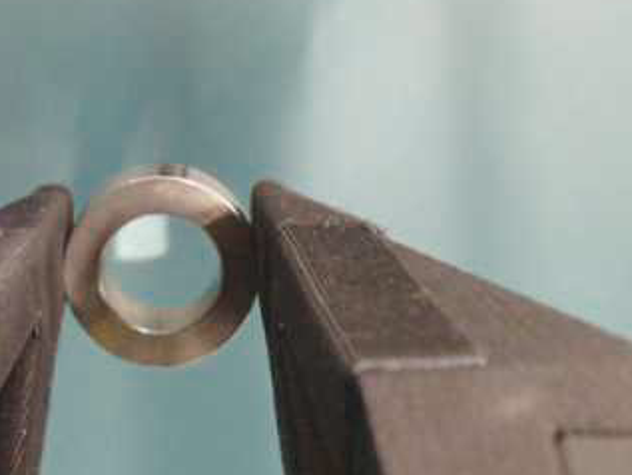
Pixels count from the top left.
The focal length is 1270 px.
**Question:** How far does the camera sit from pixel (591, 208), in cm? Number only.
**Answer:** 32.1

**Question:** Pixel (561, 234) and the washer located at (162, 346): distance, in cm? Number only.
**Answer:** 17.5

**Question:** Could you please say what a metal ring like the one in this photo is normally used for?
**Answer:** A ring like this is normally used as a spacer, washer or bushing between mechanical parts.

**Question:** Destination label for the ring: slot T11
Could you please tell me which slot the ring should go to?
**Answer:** Slot T11

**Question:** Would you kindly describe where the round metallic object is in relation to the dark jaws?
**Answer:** The round metallic object is between the tips of the two dark jaws.

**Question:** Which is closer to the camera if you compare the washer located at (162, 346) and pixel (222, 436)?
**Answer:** washer located at (162, 346)

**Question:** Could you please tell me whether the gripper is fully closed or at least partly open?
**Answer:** The gripper is partly open, with a gap between its two jaws.

